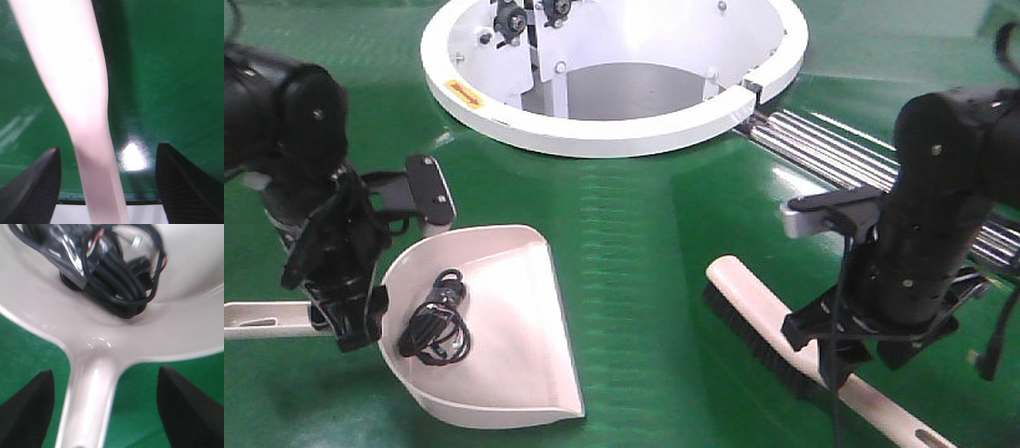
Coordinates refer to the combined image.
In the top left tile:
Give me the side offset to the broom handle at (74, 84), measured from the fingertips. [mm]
Maybe 16 millimeters left.
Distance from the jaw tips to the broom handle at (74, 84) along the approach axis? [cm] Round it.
Approx. 1 centimeter.
